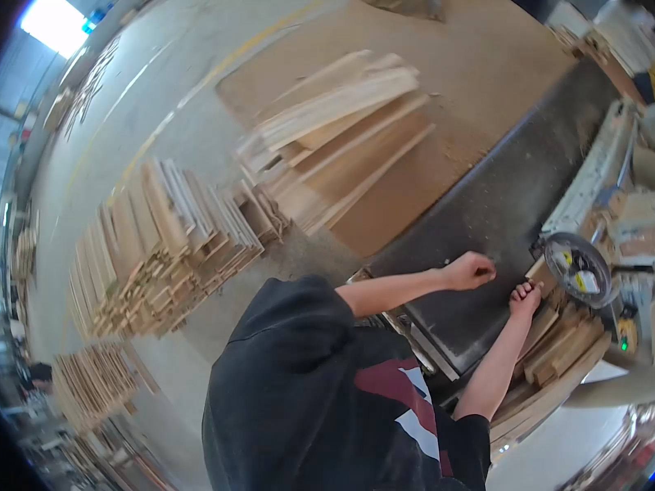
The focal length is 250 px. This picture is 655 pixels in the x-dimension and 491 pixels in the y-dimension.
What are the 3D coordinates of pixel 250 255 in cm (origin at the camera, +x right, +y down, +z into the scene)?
(-40.7, 5.4, 128.7)

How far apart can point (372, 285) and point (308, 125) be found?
0.35 m

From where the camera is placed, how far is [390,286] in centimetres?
45.3

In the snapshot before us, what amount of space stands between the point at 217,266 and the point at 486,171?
1124mm

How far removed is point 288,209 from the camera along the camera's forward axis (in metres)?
0.59

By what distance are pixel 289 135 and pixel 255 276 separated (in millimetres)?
1115

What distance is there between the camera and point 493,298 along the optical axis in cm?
54.0

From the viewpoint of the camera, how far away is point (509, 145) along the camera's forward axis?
0.53 m

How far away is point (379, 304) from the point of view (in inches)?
17.31

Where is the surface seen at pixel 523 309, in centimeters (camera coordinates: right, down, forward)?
(45.1, 15.5, 44.1)

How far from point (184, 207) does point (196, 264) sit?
0.924ft

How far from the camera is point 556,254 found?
44.5 cm

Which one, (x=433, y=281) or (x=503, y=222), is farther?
(x=503, y=222)

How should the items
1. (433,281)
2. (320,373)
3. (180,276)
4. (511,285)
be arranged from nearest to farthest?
(320,373) < (433,281) < (511,285) < (180,276)

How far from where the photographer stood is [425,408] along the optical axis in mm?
246

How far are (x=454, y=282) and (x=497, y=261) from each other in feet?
0.58

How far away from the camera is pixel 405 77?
0.47 meters

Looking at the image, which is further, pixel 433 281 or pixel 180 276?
pixel 180 276

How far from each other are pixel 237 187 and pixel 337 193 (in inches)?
40.74

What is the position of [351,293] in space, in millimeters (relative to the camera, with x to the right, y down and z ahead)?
(40, 82, 422)

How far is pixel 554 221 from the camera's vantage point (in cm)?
44.9

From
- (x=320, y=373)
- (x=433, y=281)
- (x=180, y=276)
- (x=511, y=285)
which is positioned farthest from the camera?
(x=180, y=276)

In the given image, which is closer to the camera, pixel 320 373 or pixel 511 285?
pixel 320 373
